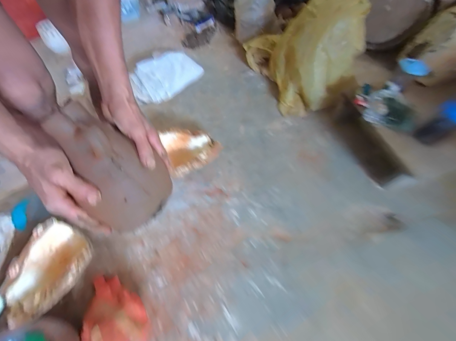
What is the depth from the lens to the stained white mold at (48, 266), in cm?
64.7
